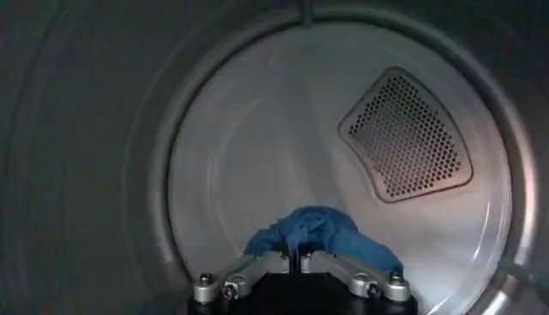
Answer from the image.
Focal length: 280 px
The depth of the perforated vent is 0.495m.
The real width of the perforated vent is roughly 0.167m.
